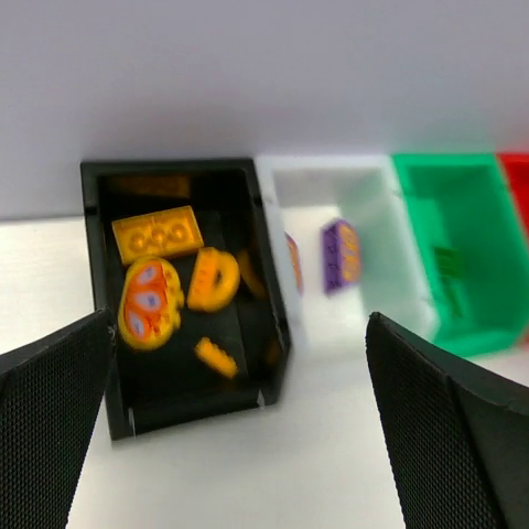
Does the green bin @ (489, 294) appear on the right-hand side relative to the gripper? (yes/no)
Yes.
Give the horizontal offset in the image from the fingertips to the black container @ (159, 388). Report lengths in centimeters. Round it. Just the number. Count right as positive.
-7
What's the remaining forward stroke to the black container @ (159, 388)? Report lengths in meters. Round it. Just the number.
0.05
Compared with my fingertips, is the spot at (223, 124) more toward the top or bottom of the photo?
Top.
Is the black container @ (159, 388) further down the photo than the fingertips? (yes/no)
Yes.
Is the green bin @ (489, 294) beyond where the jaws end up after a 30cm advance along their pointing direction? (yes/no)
No.
